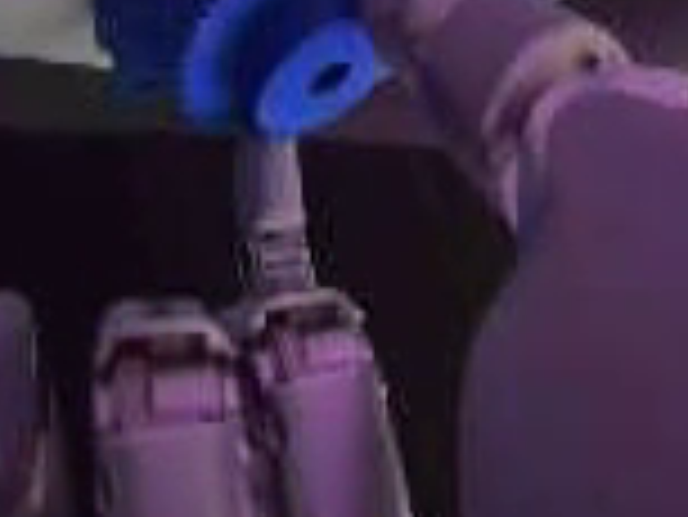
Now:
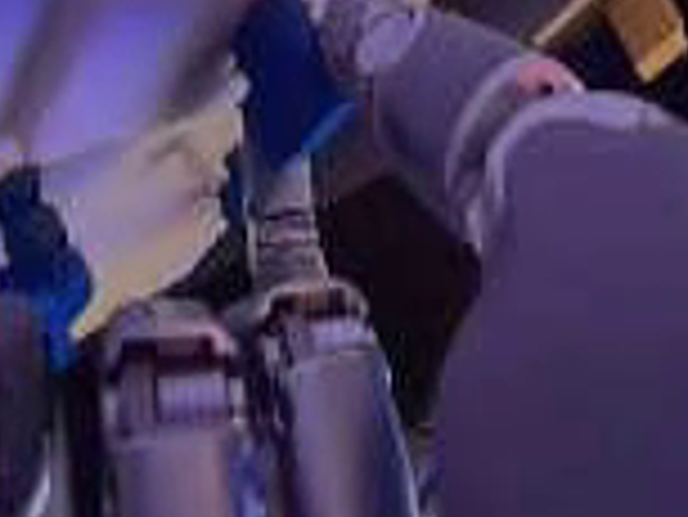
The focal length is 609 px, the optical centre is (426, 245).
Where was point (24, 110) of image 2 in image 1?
out of view
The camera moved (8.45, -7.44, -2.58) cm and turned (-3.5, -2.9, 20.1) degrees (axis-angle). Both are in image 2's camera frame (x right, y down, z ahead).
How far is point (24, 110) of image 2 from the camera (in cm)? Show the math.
Match in image 1: out of view, so can't triangulate
Depth ≈ 9.6 cm
